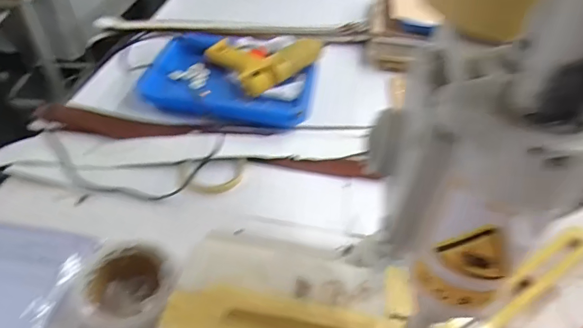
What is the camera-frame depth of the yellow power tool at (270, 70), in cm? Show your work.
Edges: (204, 54), (320, 53)
Physical size across the view ≈ 21.5 cm
Size in the image = √((320 − 204)² + (54 − 53)²) = 116 px
Focal length ≈ 420 px
Distance from the camera = focal length × physical size / size in the image = 420 × 21.5 / 116 = 77.8 cm
